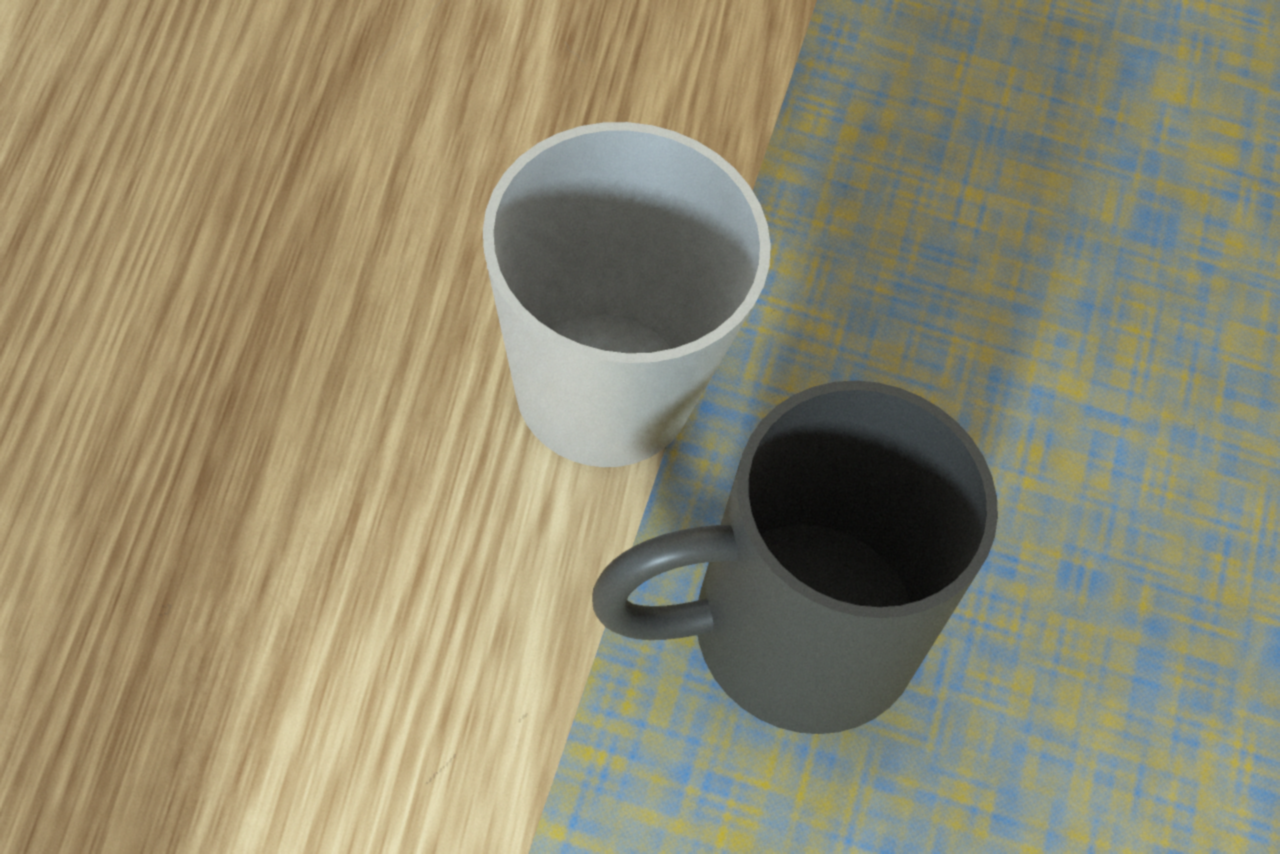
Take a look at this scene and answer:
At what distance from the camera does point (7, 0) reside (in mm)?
661

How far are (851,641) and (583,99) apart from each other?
0.255 m

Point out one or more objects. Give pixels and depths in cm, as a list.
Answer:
- cup (620, 282): 60.3 cm

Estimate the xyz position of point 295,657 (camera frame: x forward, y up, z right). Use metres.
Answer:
(0.556, -0.069, -0.102)

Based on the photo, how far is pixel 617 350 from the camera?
0.611m

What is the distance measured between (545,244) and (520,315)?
0.065 meters

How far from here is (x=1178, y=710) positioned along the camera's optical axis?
57.3cm

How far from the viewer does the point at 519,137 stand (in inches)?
25.74

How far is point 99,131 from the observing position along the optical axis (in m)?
0.638

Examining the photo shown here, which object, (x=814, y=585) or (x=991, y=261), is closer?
(x=814, y=585)

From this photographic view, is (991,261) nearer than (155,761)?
No

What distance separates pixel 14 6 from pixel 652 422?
28.6cm

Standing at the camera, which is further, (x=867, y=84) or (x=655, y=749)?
(x=867, y=84)

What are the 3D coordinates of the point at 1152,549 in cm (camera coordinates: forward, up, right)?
(59.9, -3.9, 16.4)

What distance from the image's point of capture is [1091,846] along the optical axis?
550mm

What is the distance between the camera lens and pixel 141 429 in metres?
0.586

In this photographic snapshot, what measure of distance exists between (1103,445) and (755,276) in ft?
0.510

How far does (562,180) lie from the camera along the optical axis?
22.01 inches
